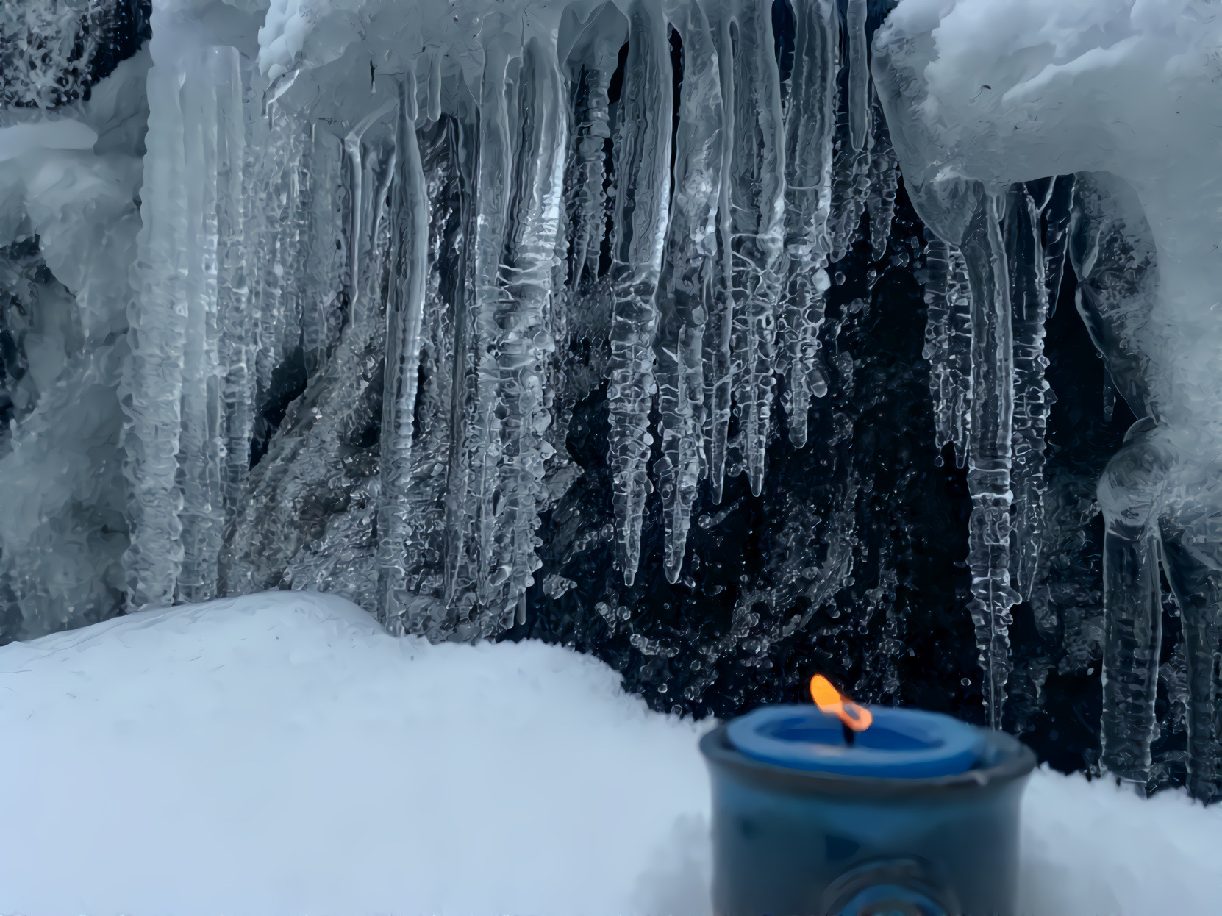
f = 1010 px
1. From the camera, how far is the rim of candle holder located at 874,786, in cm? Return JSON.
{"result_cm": 21.2}
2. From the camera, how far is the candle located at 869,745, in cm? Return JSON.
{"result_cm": 25.5}
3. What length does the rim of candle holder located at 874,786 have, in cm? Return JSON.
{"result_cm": 7.2}
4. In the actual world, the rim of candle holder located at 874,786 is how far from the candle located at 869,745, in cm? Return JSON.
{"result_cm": 4.3}
